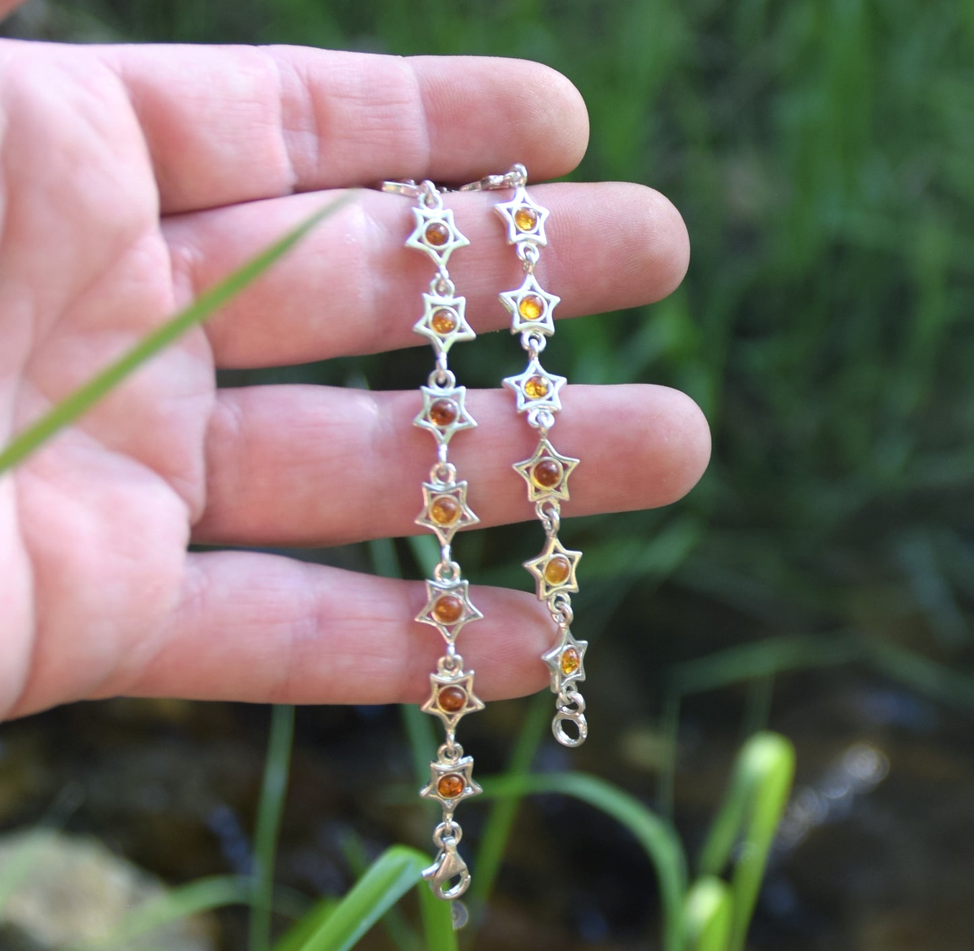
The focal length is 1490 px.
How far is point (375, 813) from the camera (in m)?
0.320
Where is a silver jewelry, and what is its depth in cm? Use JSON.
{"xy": [446, 520], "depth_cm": 23.1}
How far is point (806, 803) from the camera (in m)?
0.318
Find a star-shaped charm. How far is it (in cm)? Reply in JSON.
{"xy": [546, 472], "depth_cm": 23.0}
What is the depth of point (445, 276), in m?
0.237
